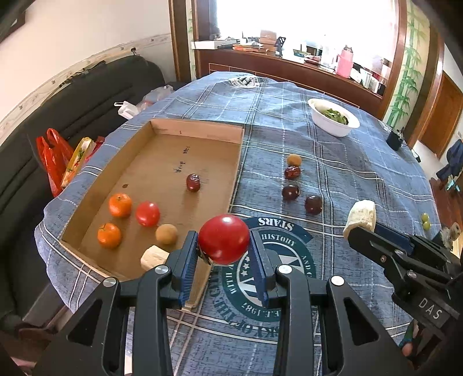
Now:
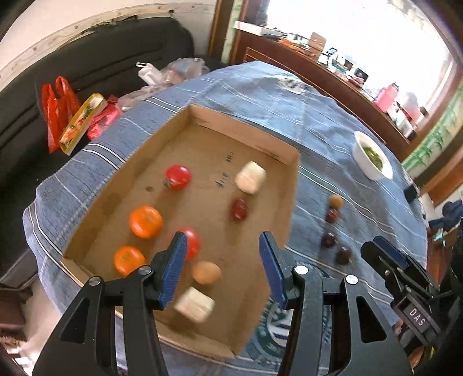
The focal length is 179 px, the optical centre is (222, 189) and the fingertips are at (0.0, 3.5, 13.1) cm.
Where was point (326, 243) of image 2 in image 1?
[288, 195]
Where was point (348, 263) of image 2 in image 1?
[321, 212]
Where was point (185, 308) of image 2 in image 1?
[145, 260]
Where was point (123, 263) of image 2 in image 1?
[103, 235]
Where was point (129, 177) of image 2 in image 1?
[109, 180]
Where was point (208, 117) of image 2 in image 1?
[166, 126]
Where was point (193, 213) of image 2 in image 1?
[157, 193]
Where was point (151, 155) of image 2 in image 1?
[124, 162]
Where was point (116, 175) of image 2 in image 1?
[97, 178]
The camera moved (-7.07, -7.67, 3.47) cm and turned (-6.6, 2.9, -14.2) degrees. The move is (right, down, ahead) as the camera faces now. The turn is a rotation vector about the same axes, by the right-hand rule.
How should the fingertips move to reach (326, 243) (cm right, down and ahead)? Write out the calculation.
In image 1: (288, 195)
Lens distortion: too large to triangulate
Depth by eye ≈ 21.8 cm
Right of the camera ≈ 15.1 cm
Down from the camera ≈ 7.8 cm
Offset = (right, down, depth) - fingertips = (15.1, 7.8, 21.8) - (0.0, 3.5, 13.1) = (15.1, 4.3, 8.7) cm
Would closing now pinch that exact spot? no
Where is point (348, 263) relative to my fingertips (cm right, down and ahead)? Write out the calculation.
In image 1: (321, 212)
Lens distortion: too large to triangulate
Depth by eye ≈ 20.9 cm
Right of the camera ≈ 19.6 cm
Down from the camera ≈ 11.5 cm
Offset = (right, down, depth) - fingertips = (19.6, 11.5, 20.9) - (0.0, 3.5, 13.1) = (19.6, 8.0, 7.8) cm
Would closing now pinch that exact spot? no
